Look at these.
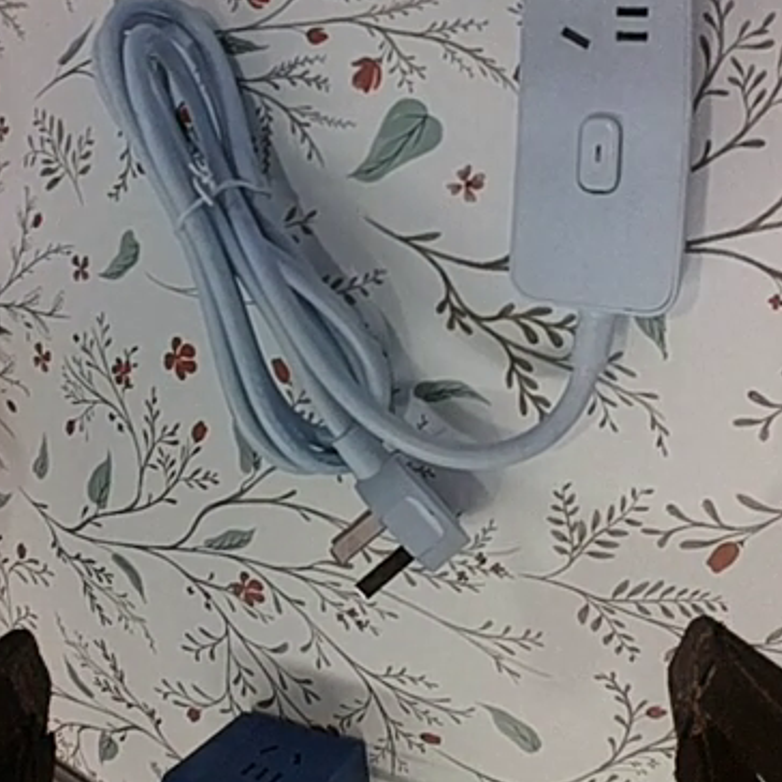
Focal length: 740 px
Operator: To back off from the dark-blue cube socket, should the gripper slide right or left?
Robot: right
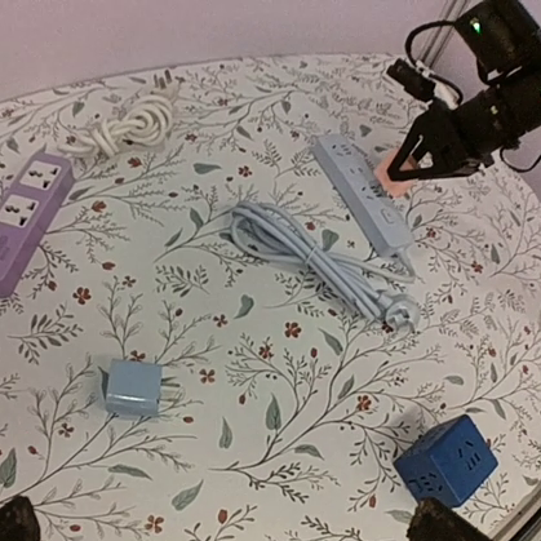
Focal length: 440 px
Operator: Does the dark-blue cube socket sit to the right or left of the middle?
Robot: right
